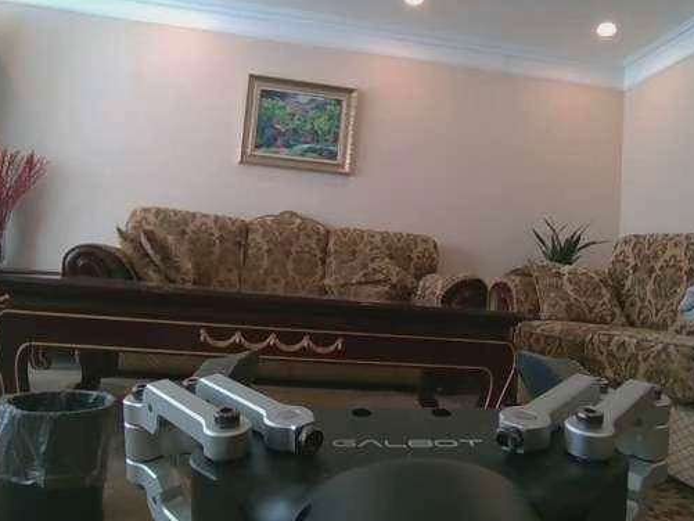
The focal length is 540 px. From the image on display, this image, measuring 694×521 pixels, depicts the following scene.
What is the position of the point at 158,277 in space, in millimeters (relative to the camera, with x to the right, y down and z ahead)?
(-999, 90, 2911)

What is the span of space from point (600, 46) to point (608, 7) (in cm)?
56.8

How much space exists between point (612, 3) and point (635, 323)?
84.83 inches

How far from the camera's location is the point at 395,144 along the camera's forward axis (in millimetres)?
3965

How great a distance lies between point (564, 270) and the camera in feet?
8.85

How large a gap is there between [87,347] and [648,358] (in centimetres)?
175.0

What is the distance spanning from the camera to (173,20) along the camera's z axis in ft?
12.38

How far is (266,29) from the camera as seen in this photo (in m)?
3.86

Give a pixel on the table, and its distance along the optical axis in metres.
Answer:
(258, 318), 1.741 metres

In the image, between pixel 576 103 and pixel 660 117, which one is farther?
pixel 576 103

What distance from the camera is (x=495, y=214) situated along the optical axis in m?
4.04

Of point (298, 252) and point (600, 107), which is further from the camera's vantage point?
point (600, 107)

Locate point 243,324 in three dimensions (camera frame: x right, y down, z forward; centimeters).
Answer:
(-32.7, 20.2, 173.5)

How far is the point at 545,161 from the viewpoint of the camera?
412.7 centimetres

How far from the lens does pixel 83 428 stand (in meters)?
1.14

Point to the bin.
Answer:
(49,460)

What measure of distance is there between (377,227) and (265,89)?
50.22 inches

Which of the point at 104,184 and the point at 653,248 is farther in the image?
the point at 104,184

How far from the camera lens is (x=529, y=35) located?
3924 millimetres
